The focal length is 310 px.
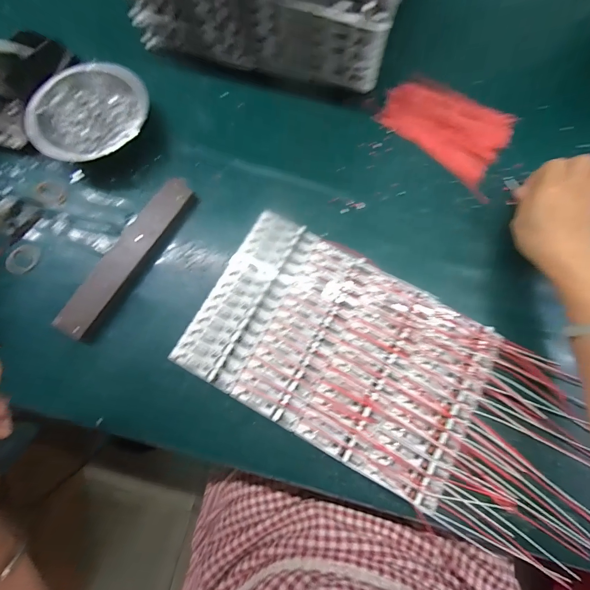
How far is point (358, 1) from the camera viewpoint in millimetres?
304

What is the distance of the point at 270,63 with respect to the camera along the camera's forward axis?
1.290 feet

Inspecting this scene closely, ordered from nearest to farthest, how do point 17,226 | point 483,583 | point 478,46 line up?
point 17,226 < point 483,583 < point 478,46

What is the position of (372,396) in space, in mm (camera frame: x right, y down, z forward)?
(77, 100, 309)

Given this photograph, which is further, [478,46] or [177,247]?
[478,46]

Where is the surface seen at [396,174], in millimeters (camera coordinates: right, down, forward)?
(126, -150, 389)

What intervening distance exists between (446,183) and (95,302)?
16.69 inches

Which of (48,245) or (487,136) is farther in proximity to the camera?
(487,136)

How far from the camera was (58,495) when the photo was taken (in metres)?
0.863

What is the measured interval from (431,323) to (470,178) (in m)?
0.190

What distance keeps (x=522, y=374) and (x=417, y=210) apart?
0.215 meters

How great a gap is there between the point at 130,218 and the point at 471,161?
414 millimetres

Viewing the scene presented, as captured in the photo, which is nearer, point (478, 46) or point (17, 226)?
point (17, 226)

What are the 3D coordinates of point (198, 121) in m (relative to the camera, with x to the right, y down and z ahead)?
(-0.120, -0.216, 0.390)

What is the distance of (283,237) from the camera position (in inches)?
14.08

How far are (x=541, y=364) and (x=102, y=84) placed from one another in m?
0.587

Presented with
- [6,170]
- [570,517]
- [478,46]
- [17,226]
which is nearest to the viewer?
[17,226]

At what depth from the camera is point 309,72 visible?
15.06 inches

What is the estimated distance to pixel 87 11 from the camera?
2.569 feet

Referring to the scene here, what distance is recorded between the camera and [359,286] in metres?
0.347

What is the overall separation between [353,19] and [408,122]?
0.433 ft

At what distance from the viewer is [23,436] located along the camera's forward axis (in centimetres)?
23.9

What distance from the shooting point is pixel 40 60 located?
368mm
